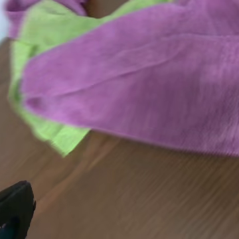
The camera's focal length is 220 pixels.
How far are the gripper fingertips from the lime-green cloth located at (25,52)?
About 0.335 m.
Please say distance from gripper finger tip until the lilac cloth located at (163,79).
About 0.185 m.
